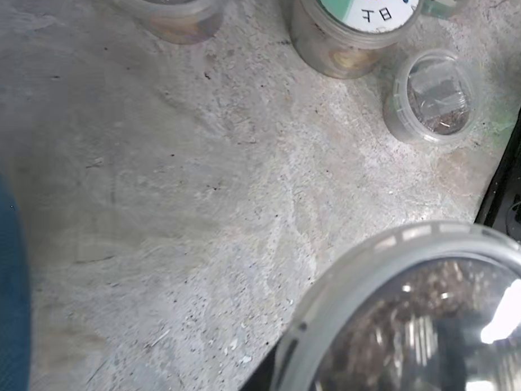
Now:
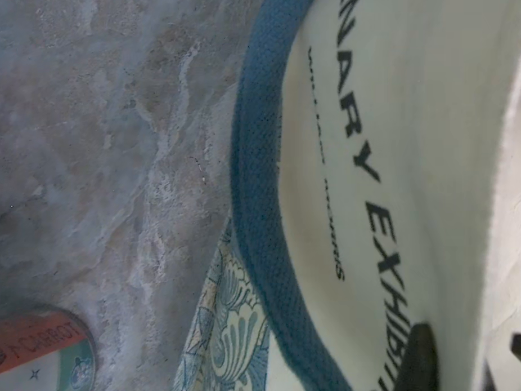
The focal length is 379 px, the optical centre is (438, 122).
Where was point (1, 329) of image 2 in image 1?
out of view
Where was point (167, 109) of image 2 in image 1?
out of view
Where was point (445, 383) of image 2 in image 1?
moved
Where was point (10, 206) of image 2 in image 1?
out of view
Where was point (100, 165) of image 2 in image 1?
out of view
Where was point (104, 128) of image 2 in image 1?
out of view
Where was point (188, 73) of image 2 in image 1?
out of view
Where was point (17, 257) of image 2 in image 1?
out of view
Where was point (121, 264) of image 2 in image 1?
out of view
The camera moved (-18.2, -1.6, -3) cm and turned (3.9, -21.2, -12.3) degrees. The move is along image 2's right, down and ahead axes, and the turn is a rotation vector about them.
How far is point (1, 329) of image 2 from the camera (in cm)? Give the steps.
Same point in image 1: out of view, so can't triangulate
Depth by eye ≈ 22.7 cm
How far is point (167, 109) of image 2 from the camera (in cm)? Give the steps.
Same point in image 1: out of view, so can't triangulate
Depth by eye ≈ 29.6 cm
